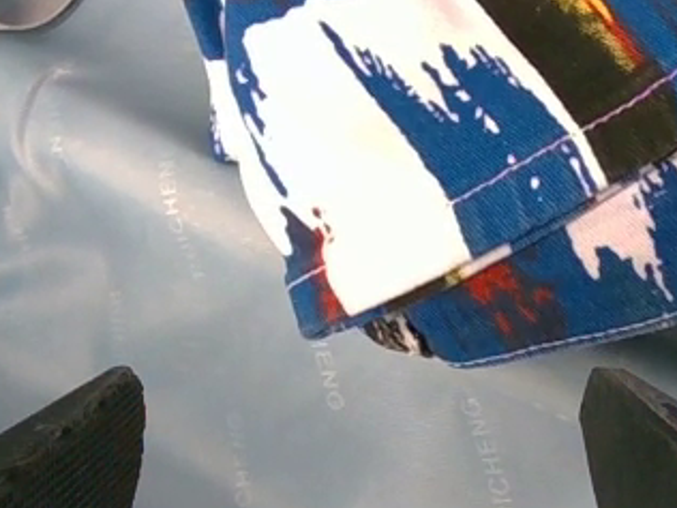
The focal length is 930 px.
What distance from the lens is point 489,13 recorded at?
0.720 feet

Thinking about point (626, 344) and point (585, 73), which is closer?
point (585, 73)

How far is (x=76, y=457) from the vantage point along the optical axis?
11.6 centimetres

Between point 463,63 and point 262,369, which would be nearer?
point 463,63

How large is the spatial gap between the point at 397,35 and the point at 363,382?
10.3 centimetres

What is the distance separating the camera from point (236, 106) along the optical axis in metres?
0.241

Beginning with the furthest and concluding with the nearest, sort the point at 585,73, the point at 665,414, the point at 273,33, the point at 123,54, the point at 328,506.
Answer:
1. the point at 123,54
2. the point at 328,506
3. the point at 273,33
4. the point at 585,73
5. the point at 665,414

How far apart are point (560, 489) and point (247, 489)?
10.5 cm

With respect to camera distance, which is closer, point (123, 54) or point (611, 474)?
point (611, 474)

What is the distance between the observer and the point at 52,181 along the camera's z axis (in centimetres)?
32.9

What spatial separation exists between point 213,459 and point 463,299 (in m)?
0.120

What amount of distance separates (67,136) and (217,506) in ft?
0.443

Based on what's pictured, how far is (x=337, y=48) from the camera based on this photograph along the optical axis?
23.0 centimetres

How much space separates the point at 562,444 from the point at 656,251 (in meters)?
0.062

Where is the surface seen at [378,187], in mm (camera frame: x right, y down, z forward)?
(10, -16, 220)

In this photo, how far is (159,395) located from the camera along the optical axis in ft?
1.045

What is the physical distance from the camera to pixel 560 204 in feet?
0.670

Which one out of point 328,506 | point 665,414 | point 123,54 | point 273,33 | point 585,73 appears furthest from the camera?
point 123,54

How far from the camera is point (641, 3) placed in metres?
0.202

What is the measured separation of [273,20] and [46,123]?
12.5cm

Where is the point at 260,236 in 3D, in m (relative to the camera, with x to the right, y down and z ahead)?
(-0.024, -0.005, 0.287)

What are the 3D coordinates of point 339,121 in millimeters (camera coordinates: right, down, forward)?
(1, -32, 226)

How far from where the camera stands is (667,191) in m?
0.206
